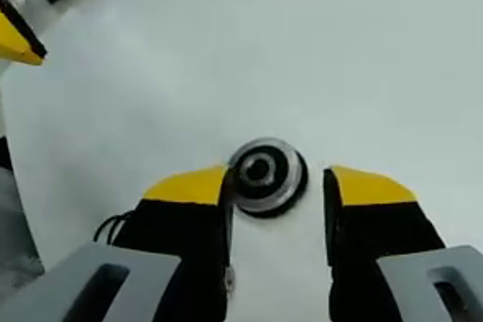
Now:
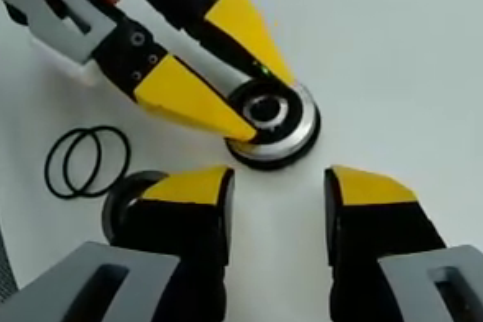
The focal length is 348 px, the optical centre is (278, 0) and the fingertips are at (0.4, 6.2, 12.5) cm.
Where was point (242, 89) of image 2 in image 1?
[237, 156]
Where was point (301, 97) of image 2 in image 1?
[287, 155]
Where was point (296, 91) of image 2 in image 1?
[280, 147]
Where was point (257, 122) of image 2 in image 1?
[252, 182]
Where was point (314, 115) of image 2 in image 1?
[301, 166]
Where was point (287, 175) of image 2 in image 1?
[285, 218]
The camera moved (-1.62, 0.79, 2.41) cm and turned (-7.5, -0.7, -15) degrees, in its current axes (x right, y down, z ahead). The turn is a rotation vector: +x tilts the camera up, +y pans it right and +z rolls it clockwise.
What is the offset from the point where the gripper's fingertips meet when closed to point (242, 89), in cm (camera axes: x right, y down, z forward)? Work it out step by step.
Same point in image 1: (237, 156)
Lens distortion: too large to triangulate
Depth by eye ≈ 15.0 cm
Right of the camera ≈ -1.6 cm
Down from the camera ≈ 4.0 cm
From the fingertips = (right, down, depth) − fingertips = (-1.6, 4.0, 15.0) − (0.4, 6.2, 12.5) = (-2.0, -2.2, 2.5) cm
If I closed now, would that point be between the fingertips? no
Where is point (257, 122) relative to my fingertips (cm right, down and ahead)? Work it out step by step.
Same point in image 1: (252, 182)
Lens distortion: too large to triangulate
Depth by eye ≈ 13.5 cm
Right of the camera ≈ -0.9 cm
Down from the camera ≈ 5.0 cm
From the fingertips = (right, down, depth) − fingertips = (-0.9, 5.0, 13.5) − (0.4, 6.2, 12.5) = (-1.3, -1.2, 1.0) cm
If I closed now, would that point be between the fingertips? maybe
